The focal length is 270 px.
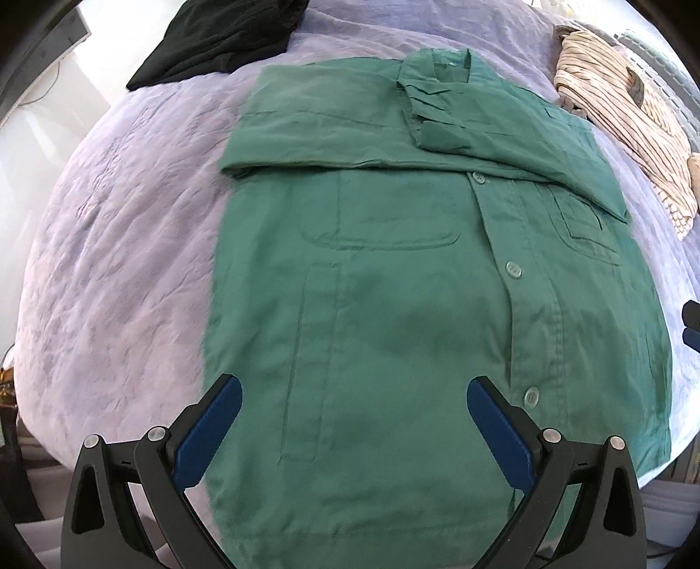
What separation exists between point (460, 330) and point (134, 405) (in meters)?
0.31

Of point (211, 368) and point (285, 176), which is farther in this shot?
point (285, 176)

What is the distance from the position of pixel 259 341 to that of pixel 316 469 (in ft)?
0.33

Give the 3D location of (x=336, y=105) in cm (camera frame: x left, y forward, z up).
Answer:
(1.3, 27.6, 23.9)

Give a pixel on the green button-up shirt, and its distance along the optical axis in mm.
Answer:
(393, 306), 200 mm

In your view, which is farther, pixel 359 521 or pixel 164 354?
pixel 164 354

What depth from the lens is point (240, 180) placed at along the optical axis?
258 mm

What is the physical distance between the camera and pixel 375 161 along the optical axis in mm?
250

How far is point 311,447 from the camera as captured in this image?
0.17 metres

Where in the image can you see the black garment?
[218,39]

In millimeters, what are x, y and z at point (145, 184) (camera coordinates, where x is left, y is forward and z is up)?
(277, 273, 155)

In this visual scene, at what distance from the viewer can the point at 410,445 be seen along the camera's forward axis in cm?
16.8

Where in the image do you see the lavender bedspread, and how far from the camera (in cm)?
(131,241), 24.6 cm

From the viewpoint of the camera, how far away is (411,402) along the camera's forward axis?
179 millimetres

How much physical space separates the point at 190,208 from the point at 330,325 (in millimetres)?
211

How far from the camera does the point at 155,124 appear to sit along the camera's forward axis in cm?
35.6

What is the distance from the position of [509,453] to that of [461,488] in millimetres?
125

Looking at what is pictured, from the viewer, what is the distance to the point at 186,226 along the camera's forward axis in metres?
0.25

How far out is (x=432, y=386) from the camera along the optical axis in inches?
7.19

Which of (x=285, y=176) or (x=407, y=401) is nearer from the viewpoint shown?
(x=407, y=401)
